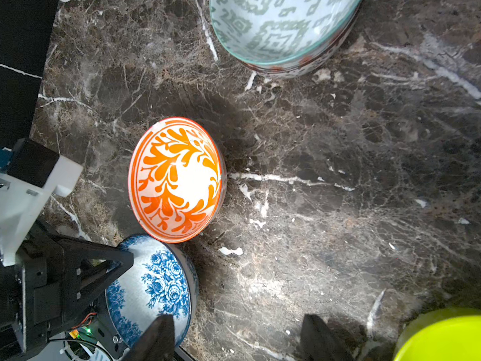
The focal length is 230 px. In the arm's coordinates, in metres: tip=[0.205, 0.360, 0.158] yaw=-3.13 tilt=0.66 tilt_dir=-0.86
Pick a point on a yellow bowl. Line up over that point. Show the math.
Yellow bowl: pixel (469, 353)
Going straight down, the gripper lands at: (301, 253)
Offset right in the picture ≈ 0.120 m
Offset up in the picture ≈ -0.054 m
Picture right, in the arm's axes = (cos(yaw), sin(yaw)) = (cos(-3.13), sin(-3.13)) = (-1.000, -0.012)
Picture up, in the arm's axes = (-sin(yaw), cos(yaw)) = (0.012, -1.000)
Move = offset right · picture right + offset up · picture up = 0.120 · (-1.000, -0.012) + (-0.054) · (0.012, -1.000) = (-0.121, 0.053) m
Goal = tip + move = (0.205, 0.360) + (-0.121, 0.053) = (0.084, 0.413) m
Distance to move = √((-0.121)² + 0.053²) = 0.132 m
Lined up before moving (within 0.02 m)? 0.132 ≥ 0.02, so no
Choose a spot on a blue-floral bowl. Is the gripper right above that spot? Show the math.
Blue-floral bowl: pixel (156, 289)
Going straight down, the gripper lands at: (301, 253)
Offset right in the picture ≈ -0.168 m
Offset up in the picture ≈ -0.052 m
Picture right, in the arm's axes = (cos(yaw), sin(yaw)) = (cos(-3.13), sin(-3.13)) = (-1.000, -0.012)
Picture up, in the arm's axes = (-sin(yaw), cos(yaw)) = (0.012, -1.000)
Move = offset right · picture right + offset up · picture up = -0.168 · (-1.000, -0.012) + (-0.052) · (0.012, -1.000) = (0.167, 0.054) m
Goal = tip + move = (0.205, 0.360) + (0.167, 0.054) = (0.372, 0.414) m
Distance to move = √(0.167² + 0.054²) = 0.176 m
Lined up (within 0.02 m)? 0.176 ≥ 0.02, so no
